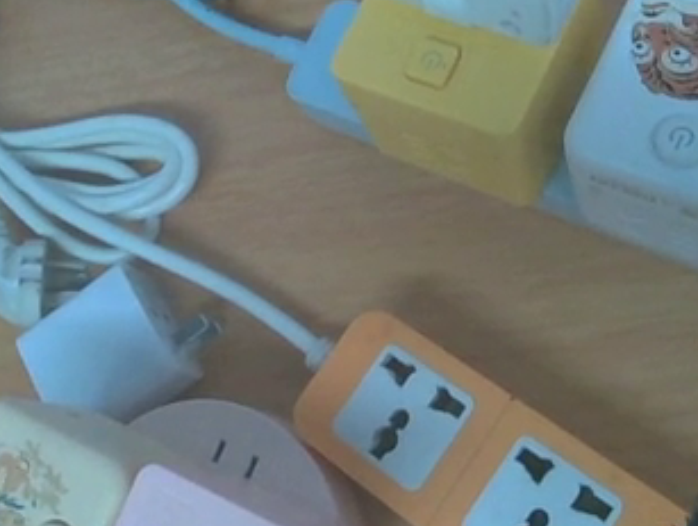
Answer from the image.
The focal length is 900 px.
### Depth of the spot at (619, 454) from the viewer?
28.8 cm

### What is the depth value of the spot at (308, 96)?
32.4 cm

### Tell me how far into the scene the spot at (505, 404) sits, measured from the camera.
27.2 cm

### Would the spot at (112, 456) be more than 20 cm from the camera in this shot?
yes

